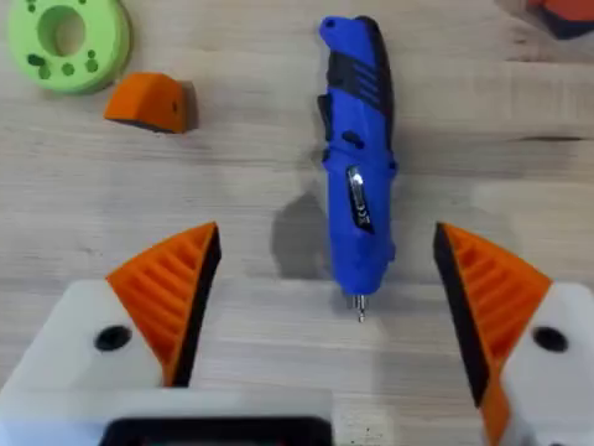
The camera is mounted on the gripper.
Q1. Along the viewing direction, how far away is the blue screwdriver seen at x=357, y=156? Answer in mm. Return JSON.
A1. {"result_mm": 318}

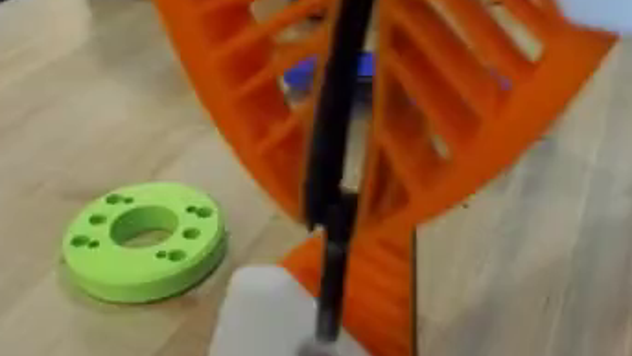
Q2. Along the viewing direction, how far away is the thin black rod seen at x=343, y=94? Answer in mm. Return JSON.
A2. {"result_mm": 138}

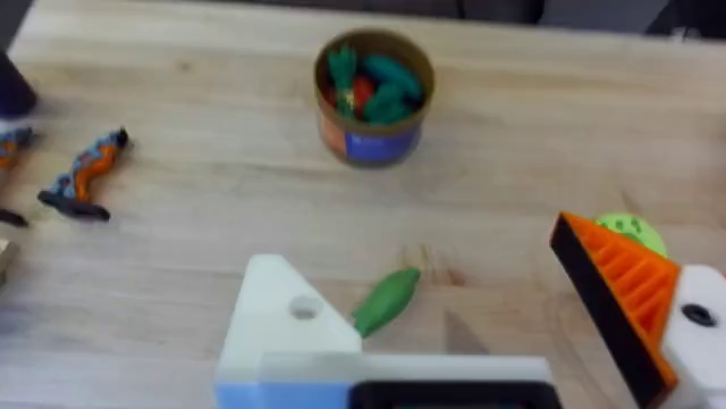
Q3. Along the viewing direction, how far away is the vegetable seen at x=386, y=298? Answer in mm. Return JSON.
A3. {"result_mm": 418}

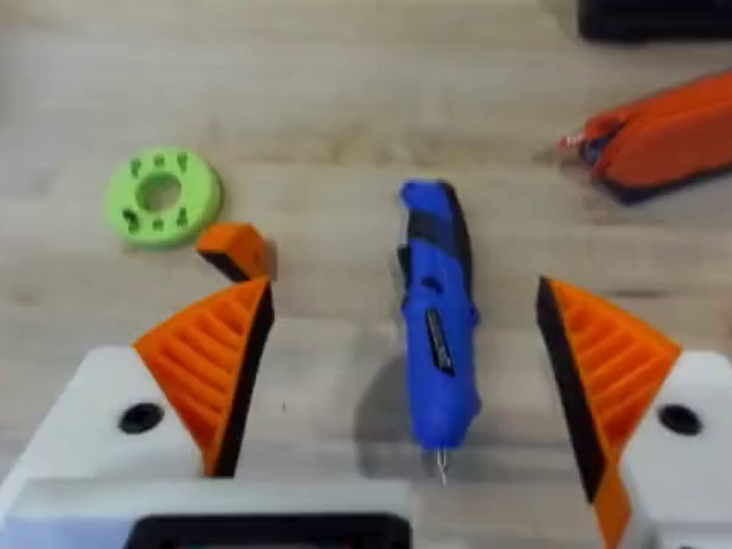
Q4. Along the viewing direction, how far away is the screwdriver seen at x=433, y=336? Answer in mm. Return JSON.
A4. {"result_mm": 382}

